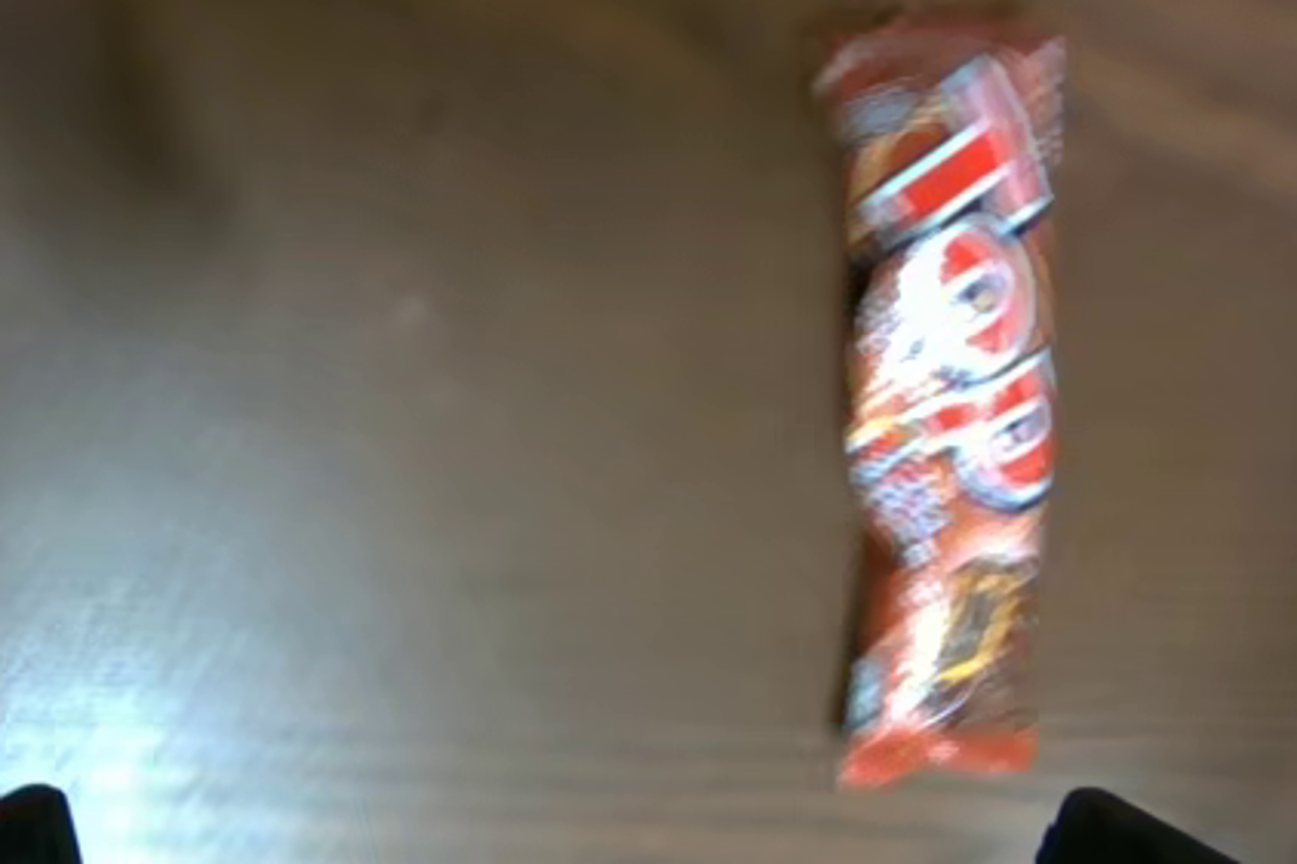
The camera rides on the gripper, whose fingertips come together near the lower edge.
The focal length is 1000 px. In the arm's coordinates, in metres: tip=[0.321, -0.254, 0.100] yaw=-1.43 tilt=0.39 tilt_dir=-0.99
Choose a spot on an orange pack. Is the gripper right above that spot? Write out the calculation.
Orange pack: at (938, 84)
Going straight down, the gripper lands at: (355, 506)
Offset right in the image ≈ 0.112 m
Offset up in the image ≈ 0.081 m
Image right, in the arm's axes = (cos(yaw), sin(yaw)) = (cos(-1.43), sin(-1.43)) = (0.140, -0.990)
Image up, in the arm's axes = (-sin(yaw), cos(yaw)) = (0.990, 0.140)
Move = offset right × image right + offset up × image up = 0.112 × (0.140, -0.990) + 0.081 × (0.990, 0.140) = (0.096, -0.100) m
Goal = tip + move = (0.321, -0.254) + (0.096, -0.100) = (0.417, -0.354) m
Distance to move = √(0.096² + (-0.100)²) = 0.139 m
Lined up (within 0.02 m)? 0.139 ≥ 0.02, so no
